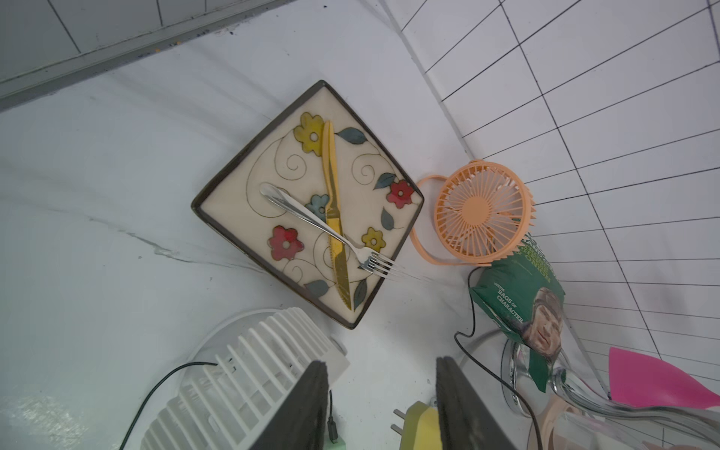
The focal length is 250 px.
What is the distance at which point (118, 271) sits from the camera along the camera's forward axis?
210 millimetres

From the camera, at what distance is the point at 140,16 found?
9.53 inches

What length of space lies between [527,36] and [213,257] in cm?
48.6

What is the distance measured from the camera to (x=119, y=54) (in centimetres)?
23.3

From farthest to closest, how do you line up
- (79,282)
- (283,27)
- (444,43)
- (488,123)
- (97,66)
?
1. (488,123)
2. (444,43)
3. (283,27)
4. (97,66)
5. (79,282)

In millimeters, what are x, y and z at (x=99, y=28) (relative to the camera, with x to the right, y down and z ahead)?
(-240, -165, 226)

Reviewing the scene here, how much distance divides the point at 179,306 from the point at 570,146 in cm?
57.2

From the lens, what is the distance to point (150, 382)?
215 millimetres

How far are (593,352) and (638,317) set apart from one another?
196mm

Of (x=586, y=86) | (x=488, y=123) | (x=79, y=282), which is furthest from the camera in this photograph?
(x=488, y=123)

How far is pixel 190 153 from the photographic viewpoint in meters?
0.244

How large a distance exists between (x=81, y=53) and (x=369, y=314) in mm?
379

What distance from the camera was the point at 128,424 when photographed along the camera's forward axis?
20.6 centimetres

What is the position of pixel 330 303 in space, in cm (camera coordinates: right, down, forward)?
(-4.4, 8.9, 29.9)

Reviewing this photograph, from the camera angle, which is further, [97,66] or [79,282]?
[97,66]

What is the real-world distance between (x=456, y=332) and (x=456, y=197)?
21.3 cm

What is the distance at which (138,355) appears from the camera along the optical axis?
21.3 cm

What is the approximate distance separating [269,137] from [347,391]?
29.8cm

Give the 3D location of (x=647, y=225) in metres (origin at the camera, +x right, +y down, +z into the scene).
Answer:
(0.469, 0.002, 0.421)

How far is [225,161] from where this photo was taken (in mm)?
261

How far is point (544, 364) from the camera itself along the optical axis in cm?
38.6

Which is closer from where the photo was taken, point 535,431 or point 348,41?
point 348,41
